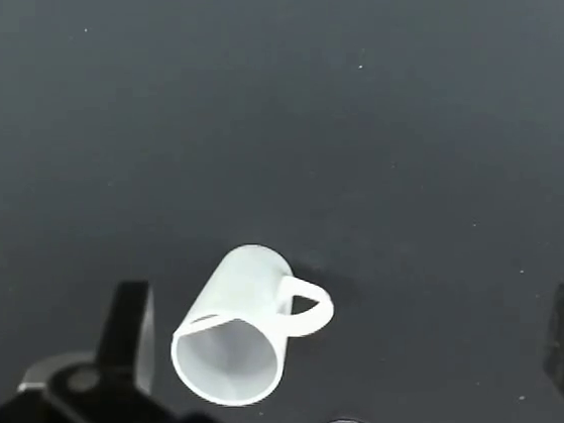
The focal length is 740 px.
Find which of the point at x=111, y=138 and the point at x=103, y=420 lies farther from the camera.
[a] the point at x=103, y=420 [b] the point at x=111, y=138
[b]
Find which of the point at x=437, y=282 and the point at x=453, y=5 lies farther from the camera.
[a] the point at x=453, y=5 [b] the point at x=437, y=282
[b]
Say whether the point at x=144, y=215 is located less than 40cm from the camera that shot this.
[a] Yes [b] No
[b]
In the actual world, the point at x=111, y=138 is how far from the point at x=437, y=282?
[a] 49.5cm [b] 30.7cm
[b]
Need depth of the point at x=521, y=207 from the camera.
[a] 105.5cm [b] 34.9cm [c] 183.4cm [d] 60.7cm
[d]
